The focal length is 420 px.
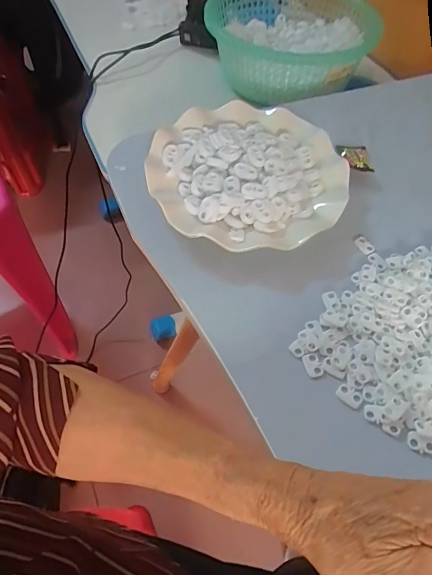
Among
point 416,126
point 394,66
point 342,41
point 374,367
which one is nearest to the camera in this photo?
point 374,367

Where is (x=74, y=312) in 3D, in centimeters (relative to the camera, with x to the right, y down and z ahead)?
(-34.2, 6.2, 102.0)

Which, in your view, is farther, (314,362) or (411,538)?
(314,362)

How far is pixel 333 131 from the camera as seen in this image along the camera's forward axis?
1.442ft

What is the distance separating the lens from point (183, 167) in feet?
1.252

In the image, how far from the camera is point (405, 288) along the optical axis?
1.084 ft

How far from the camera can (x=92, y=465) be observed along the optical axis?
25.4cm

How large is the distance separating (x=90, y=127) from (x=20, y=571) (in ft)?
1.708

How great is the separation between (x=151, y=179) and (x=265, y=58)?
0.268 meters

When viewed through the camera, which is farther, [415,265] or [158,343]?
[158,343]

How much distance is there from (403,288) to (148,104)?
20.20 inches

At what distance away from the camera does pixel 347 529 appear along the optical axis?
193 millimetres

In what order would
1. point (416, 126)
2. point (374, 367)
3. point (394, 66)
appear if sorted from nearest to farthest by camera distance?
point (374, 367), point (416, 126), point (394, 66)

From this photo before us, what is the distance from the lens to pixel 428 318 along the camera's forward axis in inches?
12.44

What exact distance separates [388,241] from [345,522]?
0.829 feet

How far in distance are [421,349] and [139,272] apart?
35.64 inches

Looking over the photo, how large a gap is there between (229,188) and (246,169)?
0.090 ft

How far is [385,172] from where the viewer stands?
0.431m

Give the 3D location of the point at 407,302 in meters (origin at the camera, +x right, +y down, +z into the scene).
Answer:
(0.151, 0.012, 0.324)

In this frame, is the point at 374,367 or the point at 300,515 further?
the point at 374,367

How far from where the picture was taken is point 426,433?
0.273 meters

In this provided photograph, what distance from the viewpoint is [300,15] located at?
0.624 m

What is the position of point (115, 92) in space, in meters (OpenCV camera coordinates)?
(-0.148, -0.289, 0.631)
